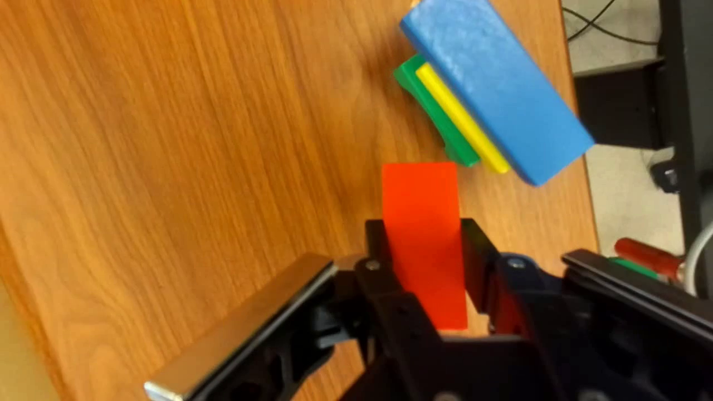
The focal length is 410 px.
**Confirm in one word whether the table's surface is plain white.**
No

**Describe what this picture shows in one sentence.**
A black gripper holds a red block over a wood-grain table, next to a pile of blue, yellow and green pieces.

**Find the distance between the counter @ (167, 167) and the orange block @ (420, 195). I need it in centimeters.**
14.5

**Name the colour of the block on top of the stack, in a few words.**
Bright blue

